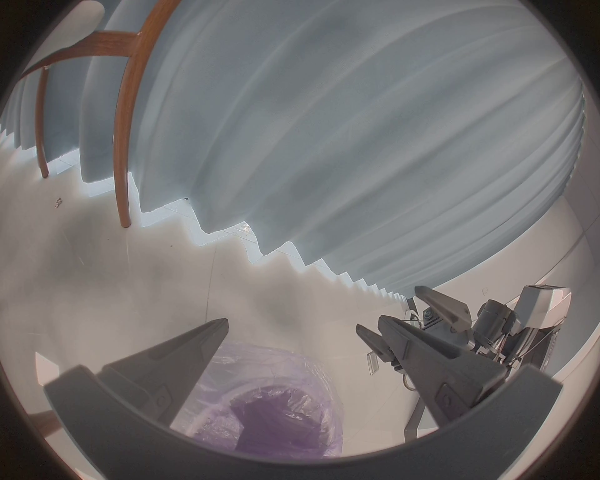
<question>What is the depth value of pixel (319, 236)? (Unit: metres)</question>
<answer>About 0.620 m from the camera.</answer>
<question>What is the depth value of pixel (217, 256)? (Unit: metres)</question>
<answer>About 0.466 m from the camera.</answer>
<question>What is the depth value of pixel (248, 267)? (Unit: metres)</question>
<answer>About 0.527 m from the camera.</answer>
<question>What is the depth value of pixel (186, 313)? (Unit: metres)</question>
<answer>About 0.320 m from the camera.</answer>
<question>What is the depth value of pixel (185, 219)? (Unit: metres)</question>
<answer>About 0.444 m from the camera.</answer>
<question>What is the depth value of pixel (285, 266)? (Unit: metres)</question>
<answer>About 0.647 m from the camera.</answer>
